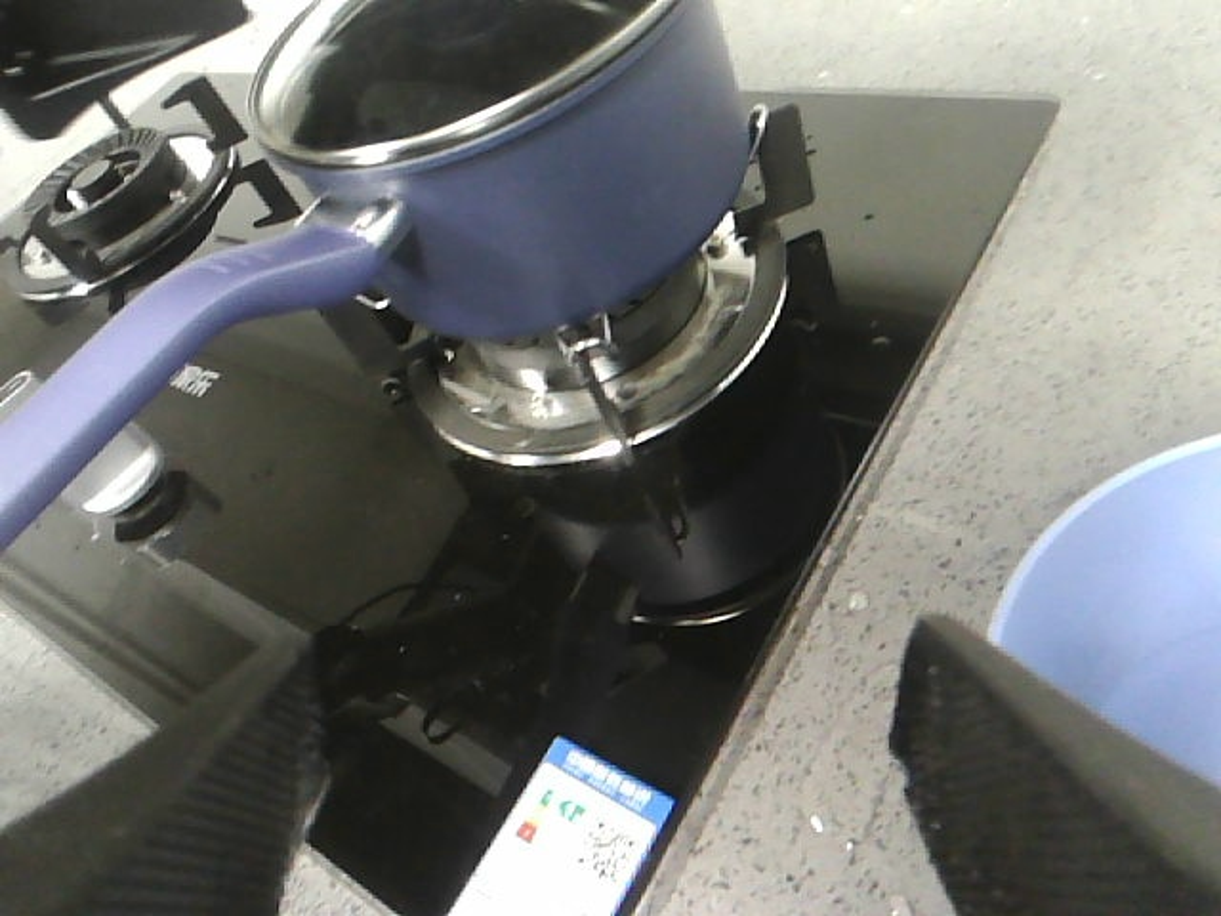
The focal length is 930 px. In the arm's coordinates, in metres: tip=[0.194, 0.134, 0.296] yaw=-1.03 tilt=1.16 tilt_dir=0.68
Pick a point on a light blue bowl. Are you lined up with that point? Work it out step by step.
Light blue bowl: at (1109, 611)
Where the gripper would land if lowered vertically: below the image
Error right in the image ≈ 0.086 m
Error up in the image ≈ 0.071 m
Image right, in the arm's axes = (cos(yaw), sin(yaw)) = (cos(-1.03), sin(-1.03)) = (0.515, -0.857)
Image up, in the arm's axes = (-sin(yaw), cos(yaw)) = (0.857, 0.515)
Move = error right * image right + error up * image up = 0.086 * (0.515, -0.857) + 0.071 * (0.857, 0.515) = (0.105, -0.037) m
Goal = tip + move = (0.194, 0.134) + (0.105, -0.037) = (0.299, 0.097) m
Length of the move = sqrt(0.105^2 + (-0.037)^2) = 0.111 m
Lined up (within 0.02 m)? 0.111 >= 0.02, so no
